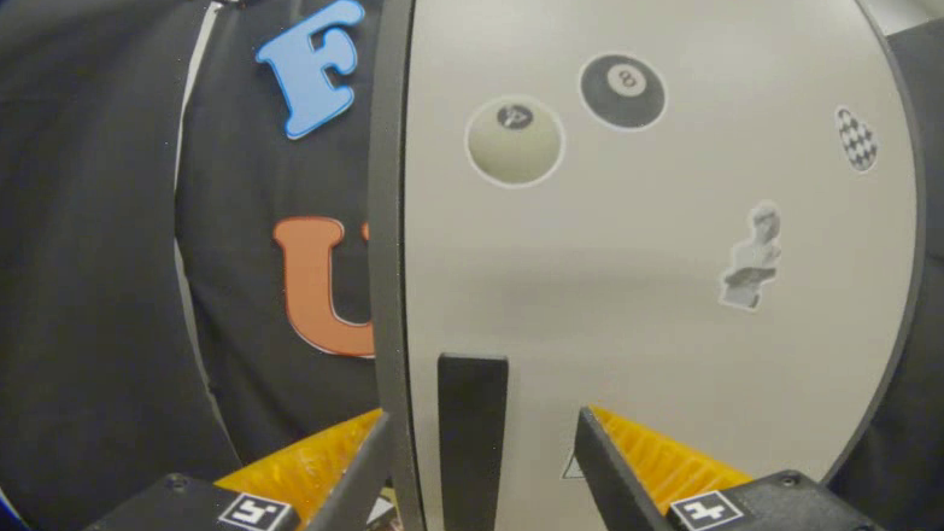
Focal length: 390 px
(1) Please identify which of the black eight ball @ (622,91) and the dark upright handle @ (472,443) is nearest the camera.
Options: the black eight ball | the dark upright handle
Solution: the black eight ball
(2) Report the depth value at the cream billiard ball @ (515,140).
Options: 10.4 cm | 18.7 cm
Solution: 18.7 cm
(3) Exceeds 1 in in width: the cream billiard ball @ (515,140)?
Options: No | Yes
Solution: Yes
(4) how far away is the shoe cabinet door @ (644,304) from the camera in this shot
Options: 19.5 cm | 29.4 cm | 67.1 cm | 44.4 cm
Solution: 19.5 cm
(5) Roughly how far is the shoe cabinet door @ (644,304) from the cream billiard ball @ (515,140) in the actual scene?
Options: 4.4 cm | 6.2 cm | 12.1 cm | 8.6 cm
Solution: 12.1 cm
